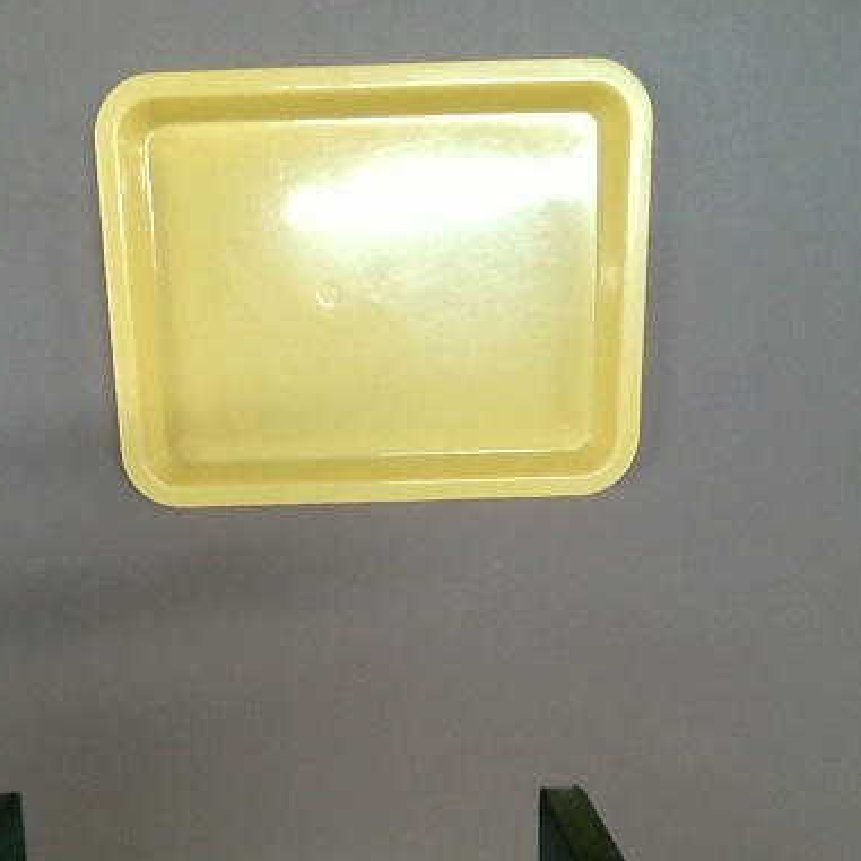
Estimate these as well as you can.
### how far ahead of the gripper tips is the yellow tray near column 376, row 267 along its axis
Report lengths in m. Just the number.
0.419

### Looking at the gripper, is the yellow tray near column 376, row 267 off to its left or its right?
right

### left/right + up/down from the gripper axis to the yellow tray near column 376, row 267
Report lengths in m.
right 0.038, up 0.153

